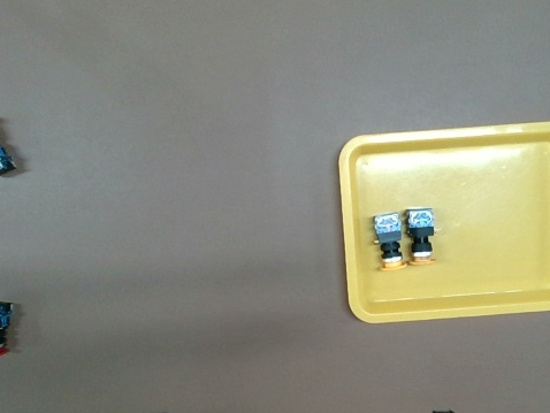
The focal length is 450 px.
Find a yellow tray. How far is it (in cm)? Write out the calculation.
Position in the image: (501, 186)
Edges: (458, 129), (471, 315)
Size in pixels = √((471 - 458)² + (315 - 129)²) = 186 px
Actual size ≈ 26.4 cm
Distance = focal length × actual size / size in pixels = 450 × 26.4 / 186 = 63.9 cm
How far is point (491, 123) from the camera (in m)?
0.63
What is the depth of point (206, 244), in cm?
65.3
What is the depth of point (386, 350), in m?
0.68
